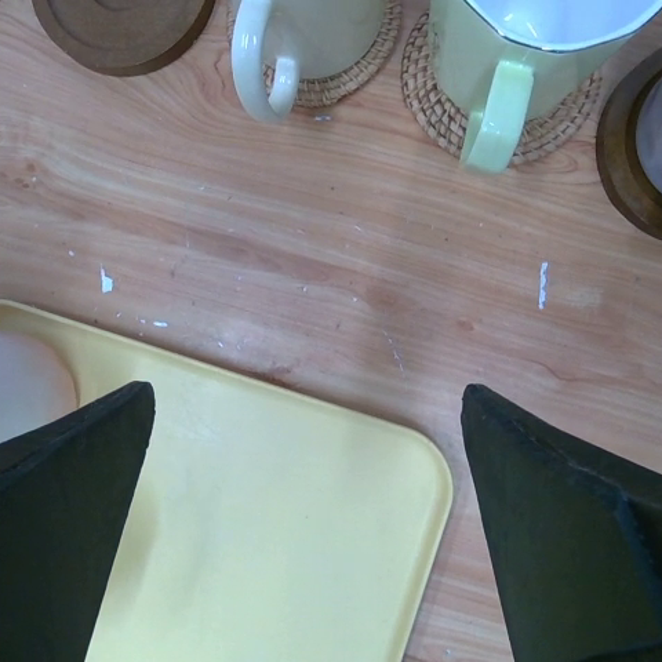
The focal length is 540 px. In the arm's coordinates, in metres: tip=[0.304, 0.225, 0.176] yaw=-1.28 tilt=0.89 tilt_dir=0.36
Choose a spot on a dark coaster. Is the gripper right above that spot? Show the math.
Dark coaster: at (119, 37)
Spot straight below the gripper: (341, 368)
Error right in the picture: about -0.128 m
Error up in the picture: about 0.190 m
Picture right, in the arm's axes = (cos(yaw), sin(yaw)) = (cos(-1.28), sin(-1.28)) = (0.287, -0.958)
Picture up, in the arm's axes = (-sin(yaw), cos(yaw)) = (0.958, 0.287)
Move = error right * picture right + error up * picture up = -0.128 * (0.287, -0.958) + 0.190 * (0.958, 0.287) = (0.145, 0.177) m
Target = tip + move = (0.304, 0.225) + (0.145, 0.177) = (0.449, 0.402) m
Distance to move = sqrt(0.145^2 + 0.177^2) = 0.229 m
Lined up (within 0.02 m)? 0.229 >= 0.02, so no
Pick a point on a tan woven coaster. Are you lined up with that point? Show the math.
Tan woven coaster: at (440, 117)
Spot straight below the gripper: (341, 368)
Error right in the picture: about 0.055 m
Error up in the picture: about 0.139 m
Picture right, in the arm's axes = (cos(yaw), sin(yaw)) = (cos(-1.28), sin(-1.28)) = (0.287, -0.958)
Picture up, in the arm's axes = (-sin(yaw), cos(yaw)) = (0.958, 0.287)
Move = error right * picture right + error up * picture up = 0.055 * (0.287, -0.958) + 0.139 * (0.958, 0.287) = (0.149, -0.013) m
Target = tip + move = (0.304, 0.225) + (0.149, -0.013) = (0.453, 0.212) m
Distance to move = sqrt(0.149^2 + (-0.013)^2) = 0.150 m
Lined up (within 0.02 m)? 0.150 >= 0.02, so no
